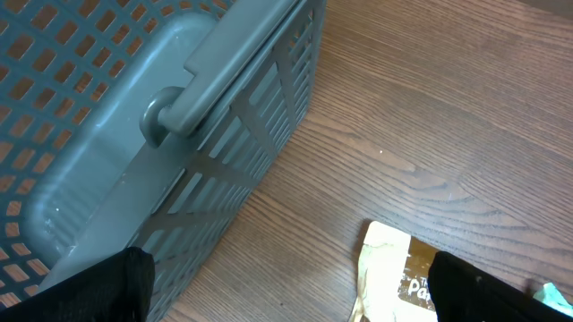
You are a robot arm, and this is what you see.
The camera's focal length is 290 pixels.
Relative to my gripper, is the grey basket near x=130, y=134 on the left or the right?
Left

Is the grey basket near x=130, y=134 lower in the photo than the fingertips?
No

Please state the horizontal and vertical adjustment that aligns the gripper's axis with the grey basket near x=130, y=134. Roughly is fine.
Left 21 cm, down 6 cm

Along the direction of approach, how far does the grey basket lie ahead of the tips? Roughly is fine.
28 cm

